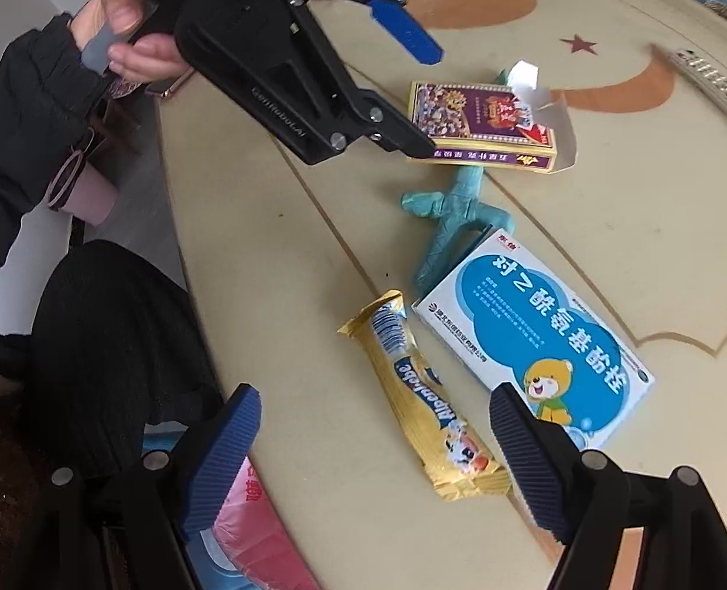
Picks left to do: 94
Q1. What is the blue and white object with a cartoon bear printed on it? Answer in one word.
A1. Box

Q2. Please determine how far apart the spot at pixel column 197, row 75 and the spot at pixel column 498, row 562 are. Measure in centimetres.
A2. Around 62.2 centimeters, point to point.

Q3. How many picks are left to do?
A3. 94 picks

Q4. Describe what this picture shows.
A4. A tabletop holds a gold Alpenliebe packet, a blue and white box with a cartoon bear, a teal twisted object and an opened purple box, with a second gripper held by a person above them.

Q5. For this image, determine the depth of the yellow foil snack wrapper @ column 425, row 397. Measure in centimetres.
A5. The camera is 14.7 centimeters from the yellow foil snack wrapper @ column 425, row 397.

Q6. how far apart the yellow foil snack wrapper @ column 425, row 397 and the spot at pixel column 482, row 172
Measure in centimetres.
A6. Close to 13.8 centimeters.

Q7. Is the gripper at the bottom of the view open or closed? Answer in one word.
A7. Open

Q8. I need to know which is nearer the camera, the spot at pixel column 81, row 146 or the spot at pixel column 498, row 562.
A8. It's the spot at pixel column 498, row 562.

